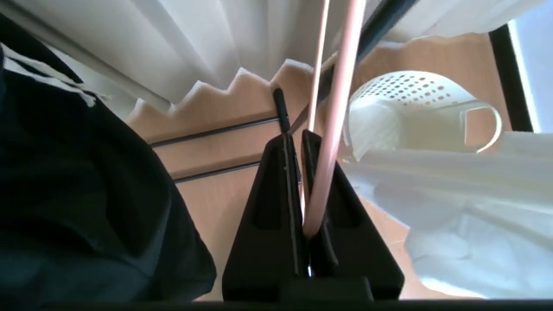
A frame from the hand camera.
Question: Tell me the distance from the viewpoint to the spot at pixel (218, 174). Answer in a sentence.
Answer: Seen from the camera, the spot at pixel (218, 174) lies at a depth of 113.1 centimetres.

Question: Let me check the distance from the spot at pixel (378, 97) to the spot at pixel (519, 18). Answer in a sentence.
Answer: In the real scene, the spot at pixel (378, 97) and the spot at pixel (519, 18) are separated by 61.9 centimetres, point to point.

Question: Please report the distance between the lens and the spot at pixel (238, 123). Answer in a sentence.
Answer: The spot at pixel (238, 123) is at a depth of 114.4 centimetres.

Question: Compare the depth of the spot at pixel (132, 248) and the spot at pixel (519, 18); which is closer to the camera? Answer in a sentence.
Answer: Between the spot at pixel (519, 18) and the spot at pixel (132, 248), the nearer to the camera turns out to be the spot at pixel (132, 248).

